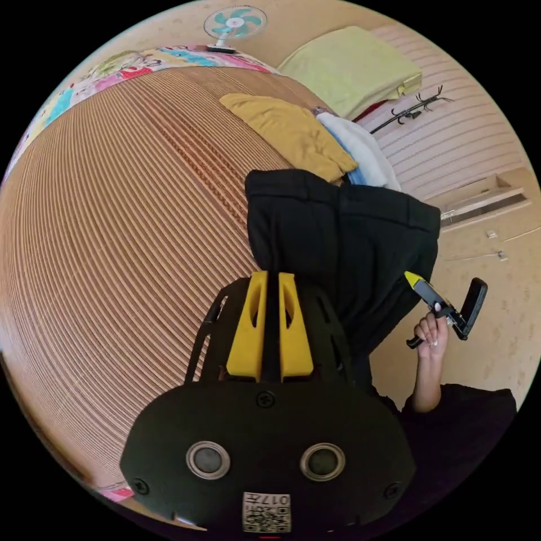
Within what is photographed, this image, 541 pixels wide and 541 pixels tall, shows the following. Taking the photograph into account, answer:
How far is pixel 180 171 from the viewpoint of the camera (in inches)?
8.07
